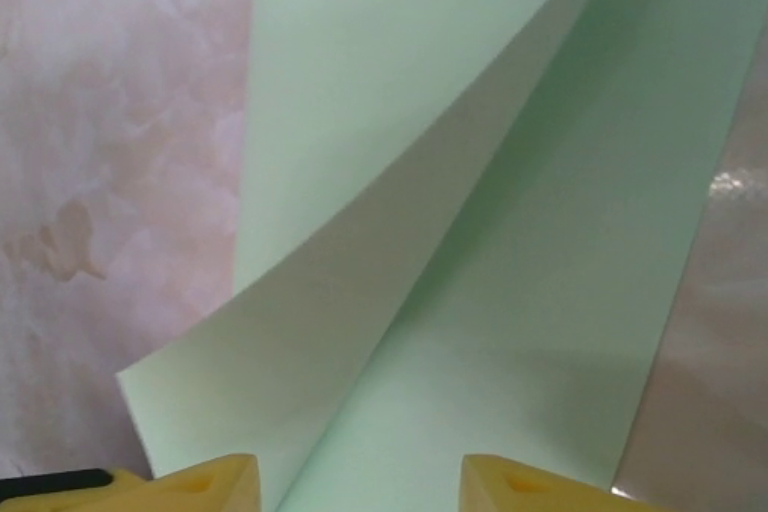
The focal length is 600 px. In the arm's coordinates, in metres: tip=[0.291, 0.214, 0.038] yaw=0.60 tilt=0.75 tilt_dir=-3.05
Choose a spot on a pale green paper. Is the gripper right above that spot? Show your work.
Pale green paper: pixel (517, 350)
Going straight down, the gripper lands at: (450, 429)
Error right in the picture ~ 0.013 m
Error up in the picture ~ 0.018 m
Picture right, in the arm's axes = (cos(yaw), sin(yaw)) = (cos(0.60), sin(0.60)) = (0.825, 0.565)
Picture up, in the arm's axes = (-sin(yaw), cos(yaw)) = (-0.565, 0.825)
Move = error right * picture right + error up * picture up = 0.013 * (0.825, 0.565) + 0.018 * (-0.565, 0.825) = (0.001, 0.022) m
Goal = tip + move = (0.291, 0.214) + (0.001, 0.022) = (0.292, 0.236) m
Length of the move = sqrt(0.001**2 + 0.022**2) = 0.022 m
Lined up (within 0.02 m)? 0.022 >= 0.02, so no
